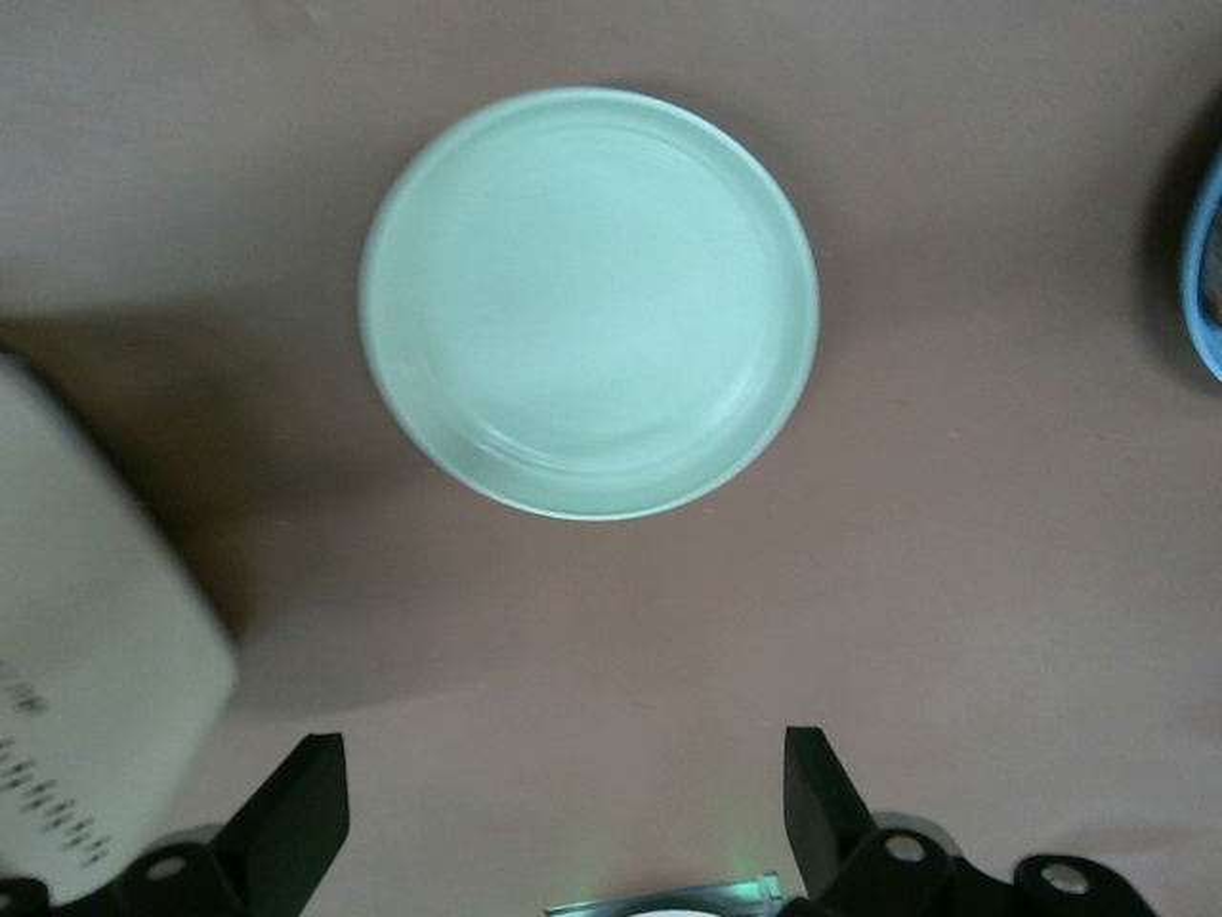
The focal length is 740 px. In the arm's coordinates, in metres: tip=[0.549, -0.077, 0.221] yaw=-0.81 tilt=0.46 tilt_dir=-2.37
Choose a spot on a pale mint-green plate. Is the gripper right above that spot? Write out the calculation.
Pale mint-green plate: at (592, 295)
Spot straight below the gripper: (589, 355)
Gap right in the picture ≈ 0.002 m
Gap up in the picture ≈ 0.030 m
Picture right, in the arm's axes = (cos(yaw), sin(yaw)) = (cos(-0.81), sin(-0.81)) = (0.689, -0.724)
Picture up, in the arm's axes = (-sin(yaw), cos(yaw)) = (0.724, 0.689)
Move = gap right × picture right + gap up × picture up = 0.002 × (0.689, -0.724) + 0.030 × (0.724, 0.689) = (0.023, 0.019) m
New position = tip + move = (0.549, -0.077) + (0.023, 0.019) = (0.572, -0.058) m
Distance to move = √(0.023² + 0.019²) = 0.030 m
Lined up (within 0.02 m)? 0.030 ≥ 0.02, so no
